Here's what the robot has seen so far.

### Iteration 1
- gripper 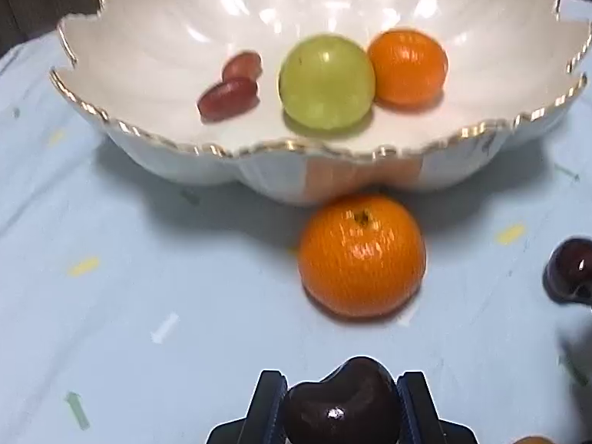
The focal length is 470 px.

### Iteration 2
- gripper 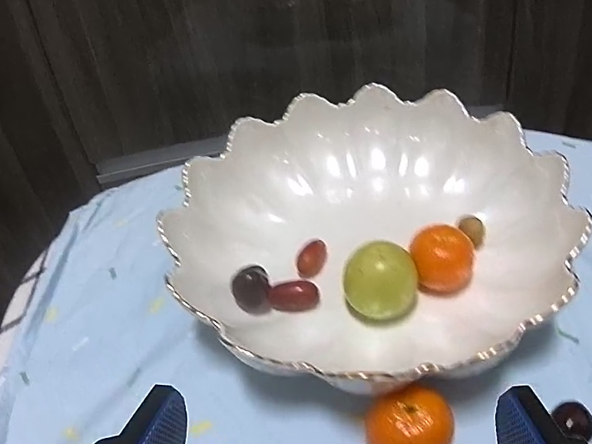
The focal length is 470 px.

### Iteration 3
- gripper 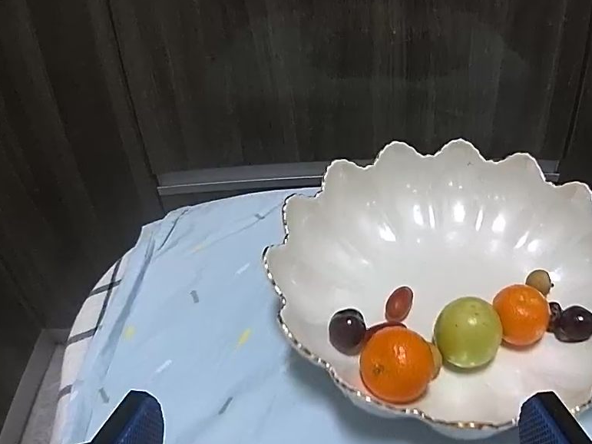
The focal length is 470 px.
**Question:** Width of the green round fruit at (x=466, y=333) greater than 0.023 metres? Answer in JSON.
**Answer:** {"estimate": true}

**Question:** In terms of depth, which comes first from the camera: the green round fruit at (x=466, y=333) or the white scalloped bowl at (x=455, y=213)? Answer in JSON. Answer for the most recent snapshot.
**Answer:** {"estimate": "green round fruit"}

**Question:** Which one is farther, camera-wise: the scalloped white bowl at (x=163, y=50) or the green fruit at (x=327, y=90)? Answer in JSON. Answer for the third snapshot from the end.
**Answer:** {"estimate": "scalloped white bowl"}

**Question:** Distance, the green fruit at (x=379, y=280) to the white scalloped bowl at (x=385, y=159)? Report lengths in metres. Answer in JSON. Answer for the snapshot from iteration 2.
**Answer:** {"estimate_m": 0.157}

